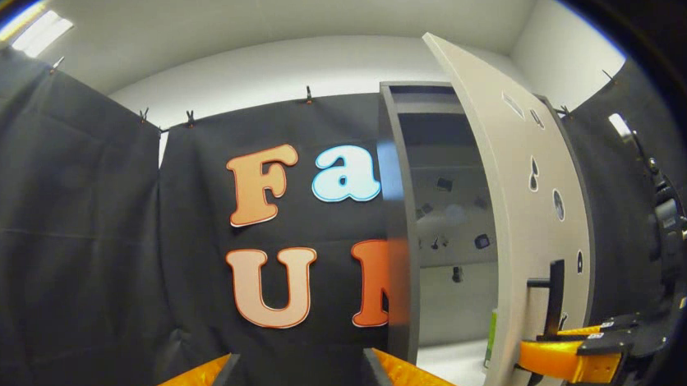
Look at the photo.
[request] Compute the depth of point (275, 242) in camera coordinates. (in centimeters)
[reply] About 81.5 cm.
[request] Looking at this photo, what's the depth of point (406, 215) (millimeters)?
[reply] That's 384 mm.
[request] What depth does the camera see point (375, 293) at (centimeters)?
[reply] I'd estimate 71.3 cm.
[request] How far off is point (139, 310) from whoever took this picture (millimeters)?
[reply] The camera is 593 mm from point (139, 310).
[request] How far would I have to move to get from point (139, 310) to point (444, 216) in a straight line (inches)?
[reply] Roughly 40.4 in in a straight line.
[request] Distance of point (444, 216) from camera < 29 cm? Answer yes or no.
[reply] no
